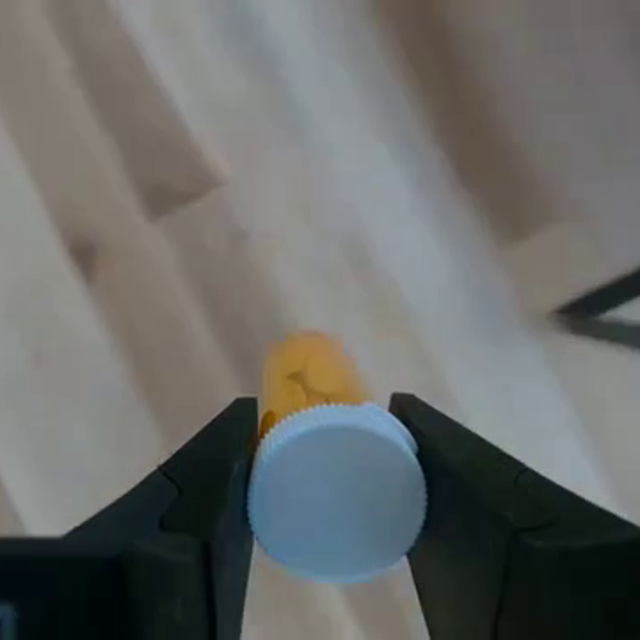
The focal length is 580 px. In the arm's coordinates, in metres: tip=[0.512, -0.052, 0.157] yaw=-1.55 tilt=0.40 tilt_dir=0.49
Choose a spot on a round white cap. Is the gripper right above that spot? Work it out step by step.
Round white cap: at (338, 491)
Where the gripper would land: (320, 420)
Offset right in the image: about 0.005 m
Offset up in the image: about -0.005 m
Image right, in the arm's axes = (cos(yaw), sin(yaw)) = (cos(-1.55), sin(-1.55)) = (0.021, -1.000)
Image up, in the arm's axes = (-sin(yaw), cos(yaw)) = (1.000, 0.021)
Move = offset right * image right + offset up * image up = 0.005 * (0.021, -1.000) + (-0.005) * (1.000, 0.021) = (-0.005, -0.005) m
Target = tip + move = (0.512, -0.052) + (-0.005, -0.005) = (0.507, -0.057) m
Distance to move = sqrt((-0.005)^2 + (-0.005)^2) = 0.007 m
Lined up (within 0.02 m)? 0.007 < 0.02, so yes
